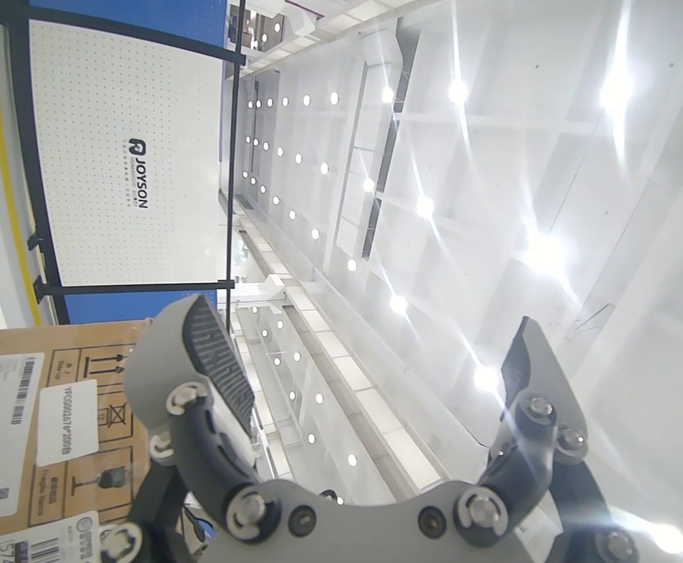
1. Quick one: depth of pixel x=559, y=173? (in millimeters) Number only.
3277
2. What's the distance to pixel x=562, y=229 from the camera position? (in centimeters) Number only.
330.4
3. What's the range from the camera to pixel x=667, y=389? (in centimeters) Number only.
243.3
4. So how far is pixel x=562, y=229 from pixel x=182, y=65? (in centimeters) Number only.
376.1
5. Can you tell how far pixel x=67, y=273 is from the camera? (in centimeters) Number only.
205.2
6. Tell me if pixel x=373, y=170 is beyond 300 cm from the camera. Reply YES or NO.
YES
